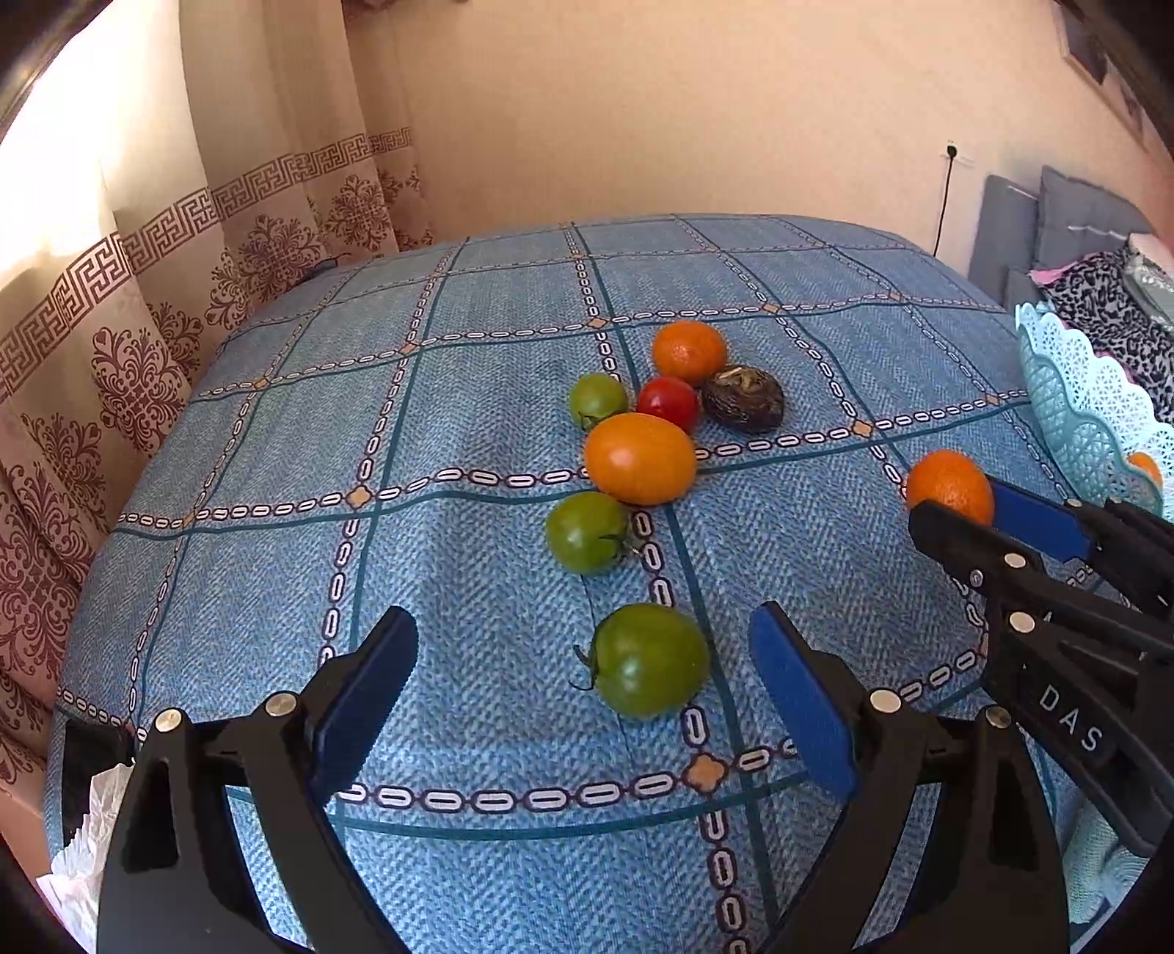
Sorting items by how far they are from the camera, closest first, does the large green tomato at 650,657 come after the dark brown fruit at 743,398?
no
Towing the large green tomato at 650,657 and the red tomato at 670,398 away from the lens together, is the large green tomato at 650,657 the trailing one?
yes
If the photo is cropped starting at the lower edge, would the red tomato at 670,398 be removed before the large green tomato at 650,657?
no
